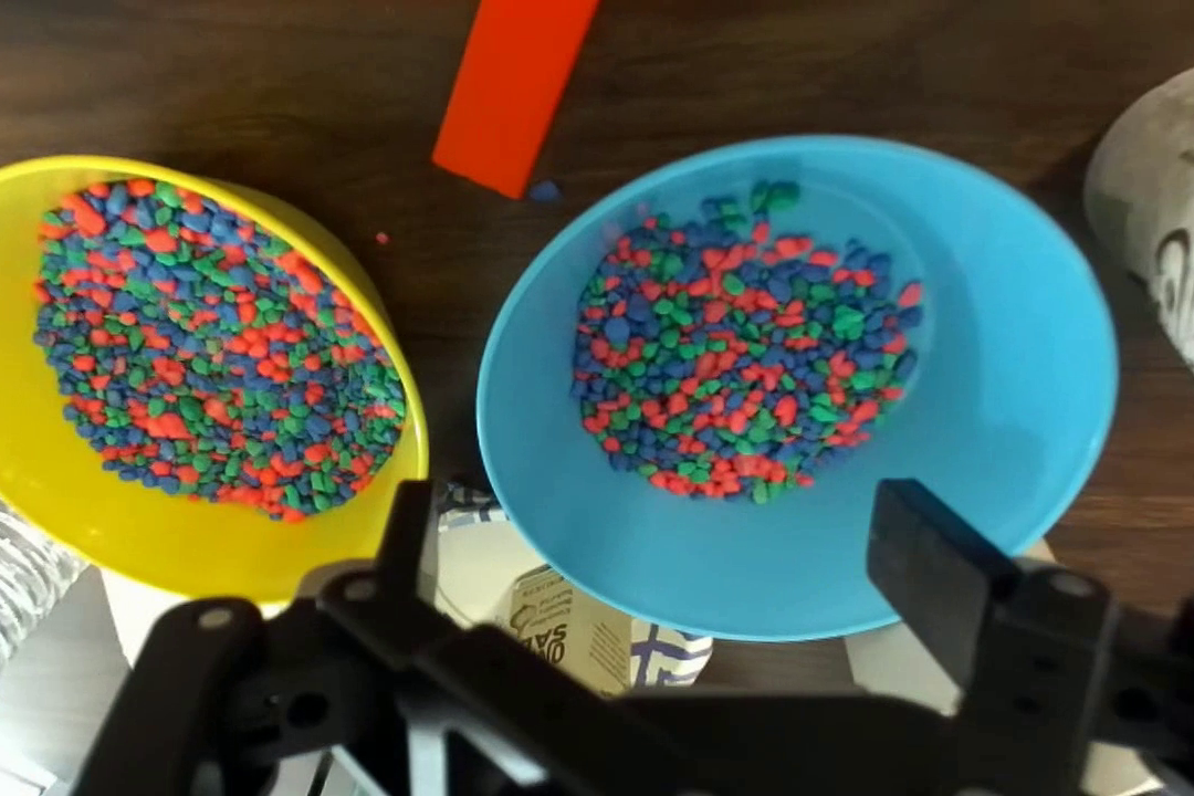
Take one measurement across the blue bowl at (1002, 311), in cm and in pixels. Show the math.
Actual size ≈ 16.8 cm
Edge pixels: (478, 430), (1114, 347)
Size in the image = √((1114 - 478)² + (430 - 347)²) = 641 px
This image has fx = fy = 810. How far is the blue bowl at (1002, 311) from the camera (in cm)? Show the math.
Distance = focal length × actual size / size in the image = 810 × 16.8 / 641 = 21.2 cm
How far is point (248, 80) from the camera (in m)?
0.274
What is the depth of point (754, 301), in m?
0.269
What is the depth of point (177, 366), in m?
0.316
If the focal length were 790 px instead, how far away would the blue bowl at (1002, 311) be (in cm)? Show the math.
Distance = focal length × actual size / size in the image = 790 × 16.8 / 641 = 20.7 cm
